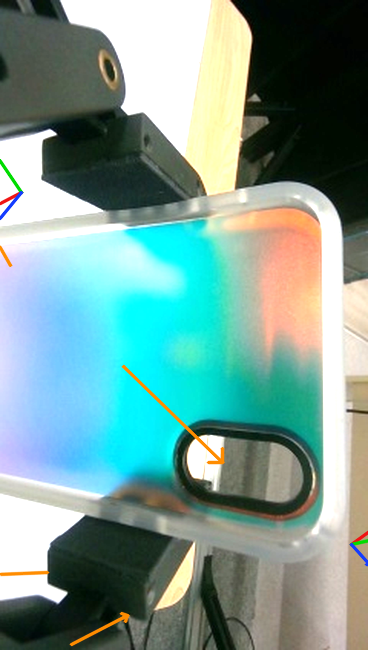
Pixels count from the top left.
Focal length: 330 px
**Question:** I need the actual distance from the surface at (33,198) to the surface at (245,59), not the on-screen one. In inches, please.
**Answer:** About 18.4 inches

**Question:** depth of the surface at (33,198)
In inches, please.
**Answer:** About 10.3 inches

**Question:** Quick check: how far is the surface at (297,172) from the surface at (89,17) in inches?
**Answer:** About 50.0 inches

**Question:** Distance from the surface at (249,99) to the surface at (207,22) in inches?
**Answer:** About 44.0 inches

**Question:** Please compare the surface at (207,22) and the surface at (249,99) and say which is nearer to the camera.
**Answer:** The surface at (207,22)

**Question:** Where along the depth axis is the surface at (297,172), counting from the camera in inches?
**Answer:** About 55.1 inches

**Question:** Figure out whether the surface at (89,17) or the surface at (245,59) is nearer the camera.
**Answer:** The surface at (89,17)

